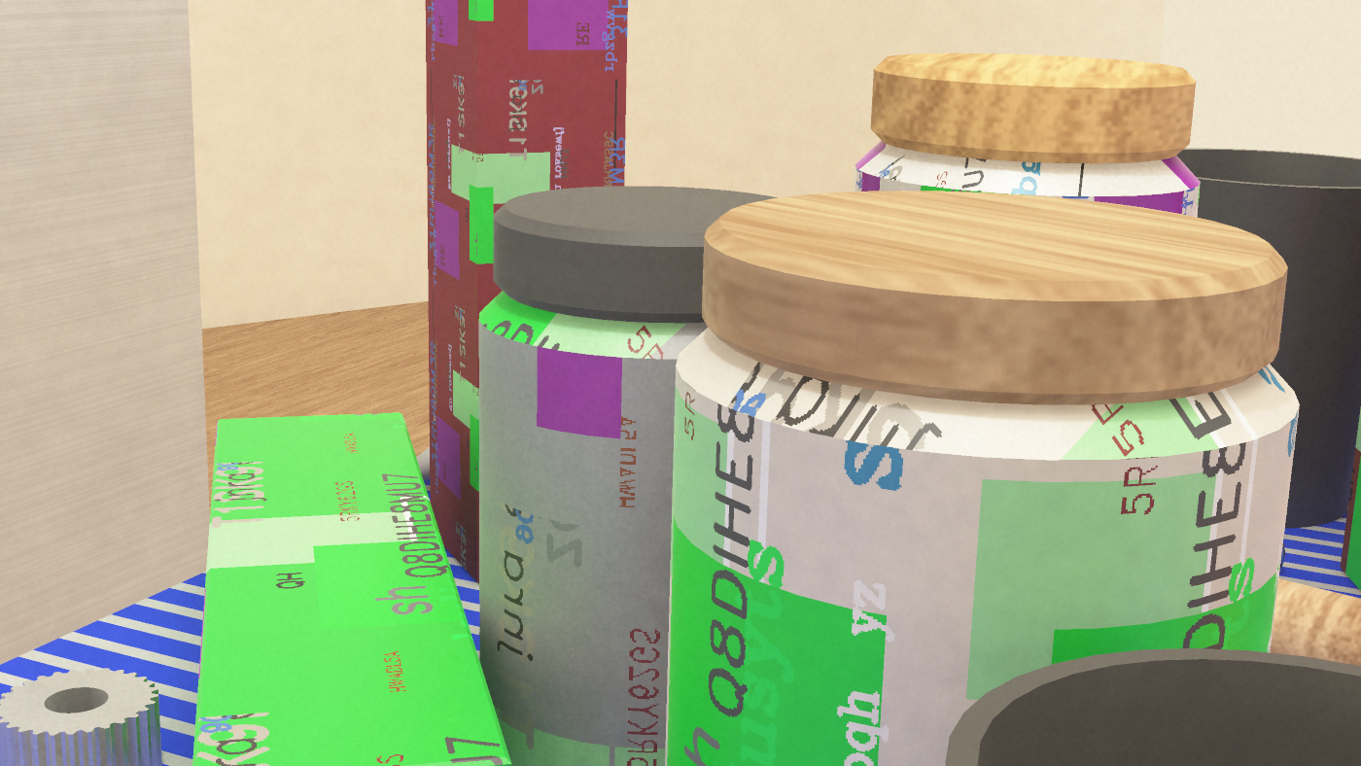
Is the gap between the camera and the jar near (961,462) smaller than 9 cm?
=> No.
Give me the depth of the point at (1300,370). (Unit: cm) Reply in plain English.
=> The depth of the point at (1300,370) is 47.8 cm.
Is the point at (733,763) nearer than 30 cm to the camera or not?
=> Yes.
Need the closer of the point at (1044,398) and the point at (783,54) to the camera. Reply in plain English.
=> Looking at the point at (1044,398) and the point at (783,54), the camera sits closer to the point at (1044,398).
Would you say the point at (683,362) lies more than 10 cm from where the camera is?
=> Yes.
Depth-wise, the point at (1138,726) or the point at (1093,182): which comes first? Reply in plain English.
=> Of the point at (1138,726) and the point at (1093,182), the shallower in depth is the point at (1138,726).
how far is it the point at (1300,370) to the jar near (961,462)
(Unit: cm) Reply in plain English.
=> The Euclidean distance from the point at (1300,370) to the jar near (961,462) measures 31.0 cm.
